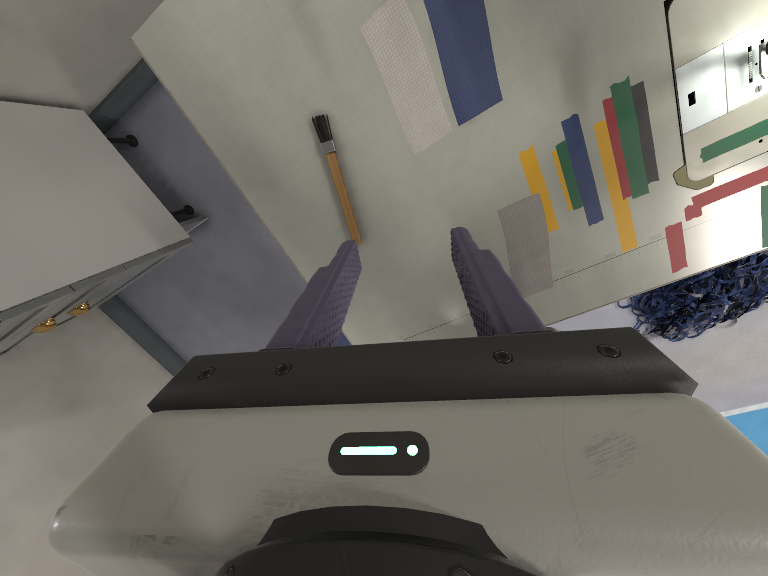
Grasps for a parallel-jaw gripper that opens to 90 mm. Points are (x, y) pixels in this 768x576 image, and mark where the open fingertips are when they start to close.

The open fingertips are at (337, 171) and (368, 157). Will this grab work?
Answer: No

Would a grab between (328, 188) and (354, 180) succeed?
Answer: Yes

